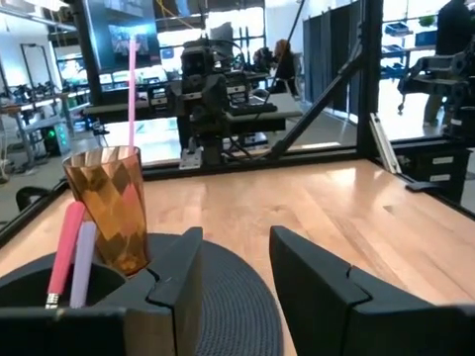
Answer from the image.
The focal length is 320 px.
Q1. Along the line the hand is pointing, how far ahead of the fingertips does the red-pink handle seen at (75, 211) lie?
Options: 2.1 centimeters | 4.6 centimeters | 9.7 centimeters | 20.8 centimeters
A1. 20.8 centimeters

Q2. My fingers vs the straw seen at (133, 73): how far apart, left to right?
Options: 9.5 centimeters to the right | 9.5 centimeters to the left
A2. 9.5 centimeters to the left

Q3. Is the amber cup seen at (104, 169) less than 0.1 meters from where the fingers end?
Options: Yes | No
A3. No

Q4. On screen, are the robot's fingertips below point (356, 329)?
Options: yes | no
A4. no

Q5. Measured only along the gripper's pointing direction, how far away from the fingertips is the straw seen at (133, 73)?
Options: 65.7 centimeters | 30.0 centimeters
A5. 30.0 centimeters

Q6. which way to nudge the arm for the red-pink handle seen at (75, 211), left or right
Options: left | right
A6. left

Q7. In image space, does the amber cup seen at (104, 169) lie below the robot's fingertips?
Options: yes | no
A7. no

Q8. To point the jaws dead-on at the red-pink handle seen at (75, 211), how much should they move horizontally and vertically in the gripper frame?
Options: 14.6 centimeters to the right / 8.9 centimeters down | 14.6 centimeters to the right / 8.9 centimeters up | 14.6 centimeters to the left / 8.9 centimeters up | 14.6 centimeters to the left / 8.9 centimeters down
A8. 14.6 centimeters to the left / 8.9 centimeters down

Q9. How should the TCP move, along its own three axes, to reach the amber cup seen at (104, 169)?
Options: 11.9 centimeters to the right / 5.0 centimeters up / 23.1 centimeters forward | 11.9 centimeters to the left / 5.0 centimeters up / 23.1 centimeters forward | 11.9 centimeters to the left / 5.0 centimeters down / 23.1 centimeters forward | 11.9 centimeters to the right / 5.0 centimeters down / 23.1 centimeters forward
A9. 11.9 centimeters to the left / 5.0 centimeters down / 23.1 centimeters forward

